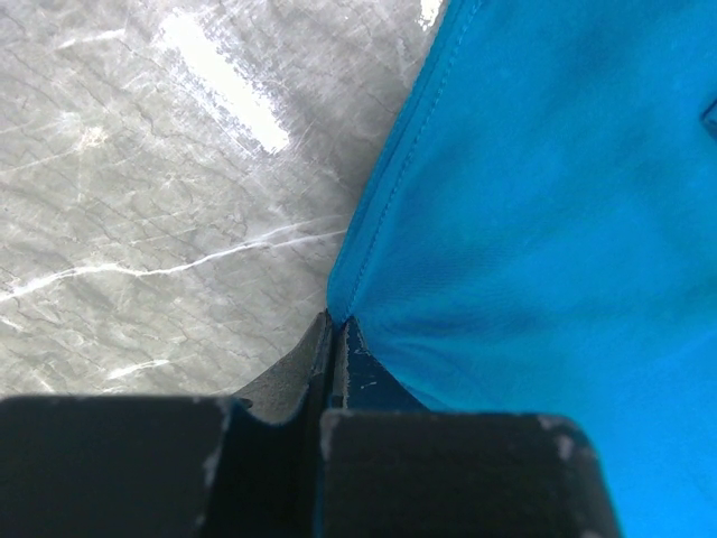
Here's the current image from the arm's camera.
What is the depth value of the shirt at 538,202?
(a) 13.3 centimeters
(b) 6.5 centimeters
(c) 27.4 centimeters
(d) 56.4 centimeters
a
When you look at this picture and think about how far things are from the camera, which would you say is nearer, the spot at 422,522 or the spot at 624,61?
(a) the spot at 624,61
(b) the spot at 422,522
b
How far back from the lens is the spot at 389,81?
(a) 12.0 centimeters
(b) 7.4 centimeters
a
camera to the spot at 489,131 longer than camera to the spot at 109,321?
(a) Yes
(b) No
b
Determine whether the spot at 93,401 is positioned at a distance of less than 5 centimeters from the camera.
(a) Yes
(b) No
a
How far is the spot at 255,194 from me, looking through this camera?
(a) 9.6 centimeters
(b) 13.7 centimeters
b
